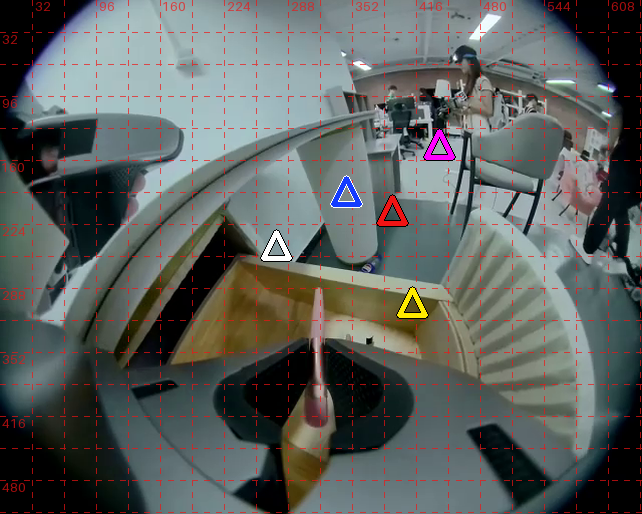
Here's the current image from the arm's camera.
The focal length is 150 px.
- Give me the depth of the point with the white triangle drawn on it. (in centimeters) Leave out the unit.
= 84.0
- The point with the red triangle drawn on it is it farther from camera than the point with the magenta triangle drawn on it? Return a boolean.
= False
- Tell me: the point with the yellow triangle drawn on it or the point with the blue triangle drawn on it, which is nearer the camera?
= point with the yellow triangle drawn on it
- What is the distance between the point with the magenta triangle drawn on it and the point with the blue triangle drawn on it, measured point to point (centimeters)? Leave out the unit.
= 455.7
